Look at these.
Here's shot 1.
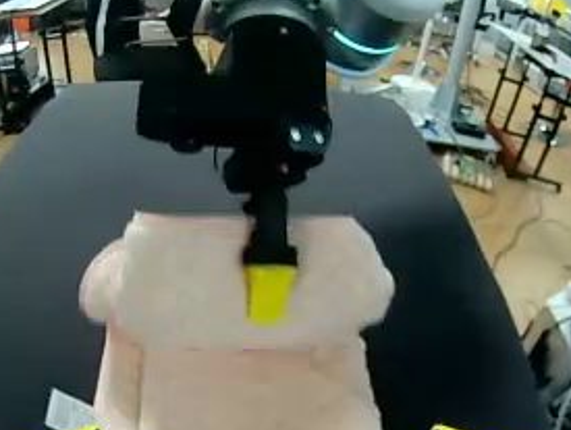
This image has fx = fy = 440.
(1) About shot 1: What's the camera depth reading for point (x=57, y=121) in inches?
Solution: About 26.2 inches
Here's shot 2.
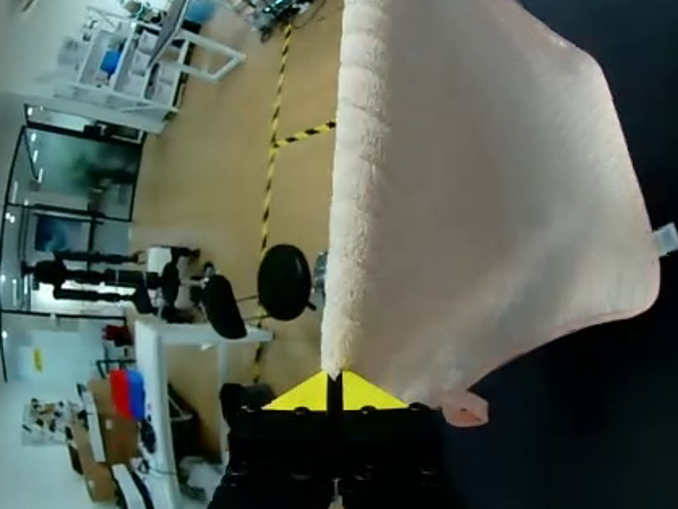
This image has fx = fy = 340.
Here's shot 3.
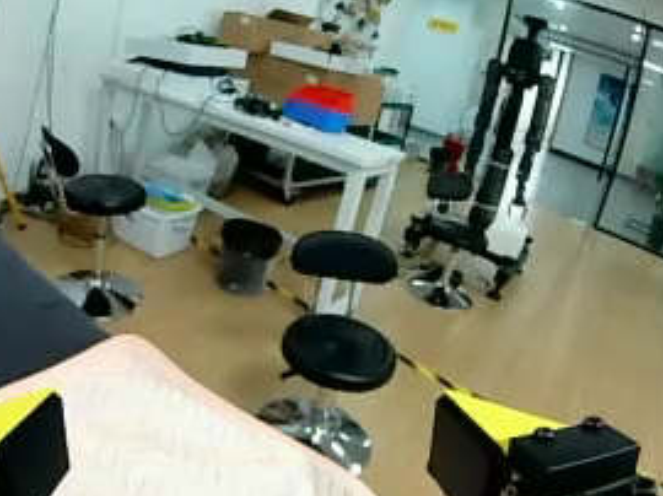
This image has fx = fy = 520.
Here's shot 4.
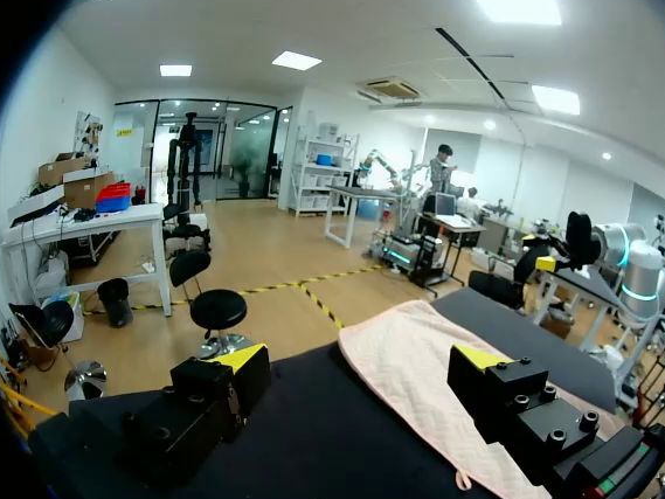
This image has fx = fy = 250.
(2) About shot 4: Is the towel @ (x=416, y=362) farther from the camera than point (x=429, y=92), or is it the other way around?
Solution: Point (x=429, y=92)
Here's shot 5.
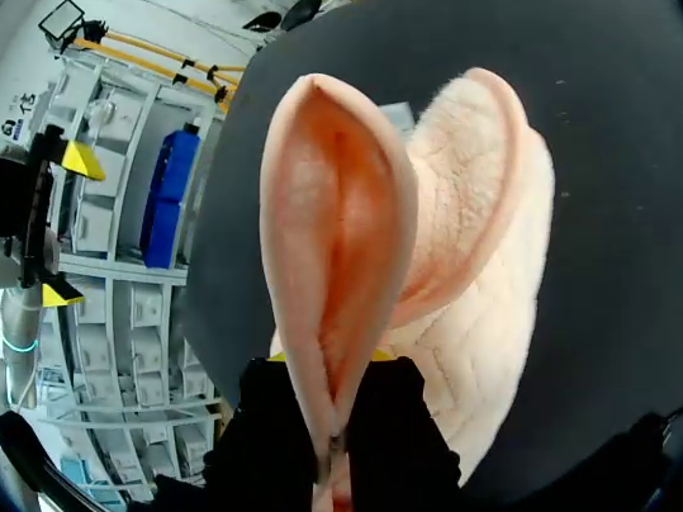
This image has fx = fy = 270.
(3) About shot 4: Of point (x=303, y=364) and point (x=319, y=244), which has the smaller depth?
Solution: Point (x=303, y=364)
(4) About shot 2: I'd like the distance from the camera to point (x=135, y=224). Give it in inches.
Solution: About 153.1 inches
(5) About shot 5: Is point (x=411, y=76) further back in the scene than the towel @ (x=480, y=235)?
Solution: Yes
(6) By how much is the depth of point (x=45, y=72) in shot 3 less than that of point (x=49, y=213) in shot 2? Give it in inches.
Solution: 41.8 inches
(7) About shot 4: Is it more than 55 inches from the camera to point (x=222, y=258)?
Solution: Yes
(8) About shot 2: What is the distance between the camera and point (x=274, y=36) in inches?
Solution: About 86.5 inches
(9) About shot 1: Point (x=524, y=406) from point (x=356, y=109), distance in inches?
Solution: About 23.2 inches
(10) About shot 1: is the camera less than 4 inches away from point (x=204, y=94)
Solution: No
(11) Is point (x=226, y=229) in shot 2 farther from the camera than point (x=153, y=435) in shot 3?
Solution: Yes
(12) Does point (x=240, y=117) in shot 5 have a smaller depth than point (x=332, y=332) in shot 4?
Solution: Yes
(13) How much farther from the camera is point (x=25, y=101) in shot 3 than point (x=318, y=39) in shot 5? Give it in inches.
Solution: 65.0 inches
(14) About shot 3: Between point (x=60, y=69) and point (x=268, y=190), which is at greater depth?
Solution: Point (x=268, y=190)
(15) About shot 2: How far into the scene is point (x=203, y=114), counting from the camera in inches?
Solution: About 111.6 inches
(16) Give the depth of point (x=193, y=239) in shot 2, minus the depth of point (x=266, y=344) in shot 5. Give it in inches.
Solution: 92.4 inches
